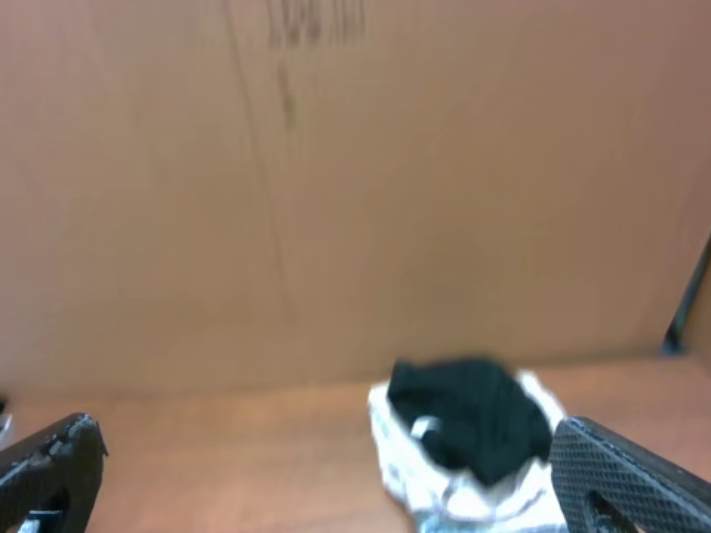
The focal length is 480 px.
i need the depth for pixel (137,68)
about 21.9 inches
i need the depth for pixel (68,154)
about 24.3 inches
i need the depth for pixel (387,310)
about 32.3 inches
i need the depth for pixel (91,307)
about 31.0 inches
